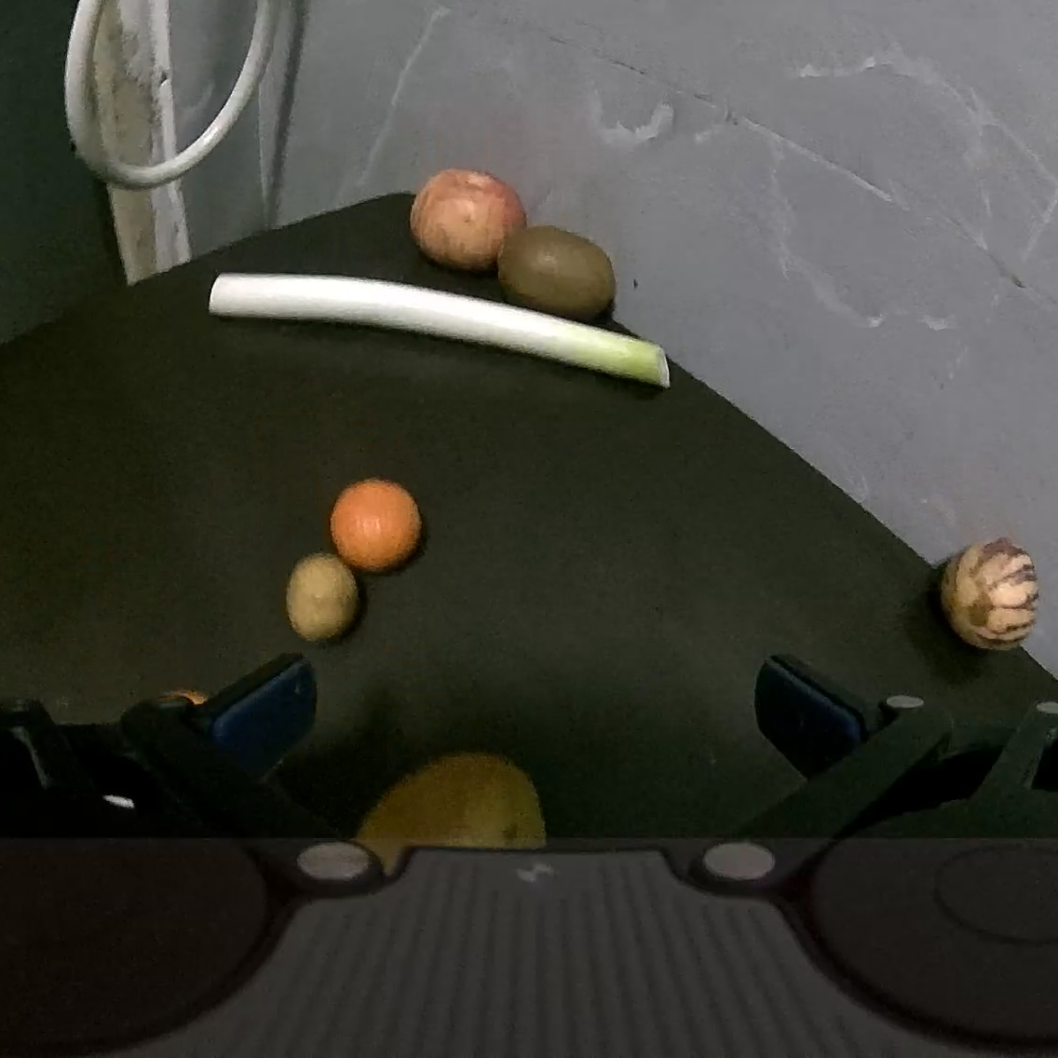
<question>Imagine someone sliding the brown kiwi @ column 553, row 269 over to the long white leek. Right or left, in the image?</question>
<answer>left</answer>
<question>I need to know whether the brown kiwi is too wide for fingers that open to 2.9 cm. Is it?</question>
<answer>yes</answer>
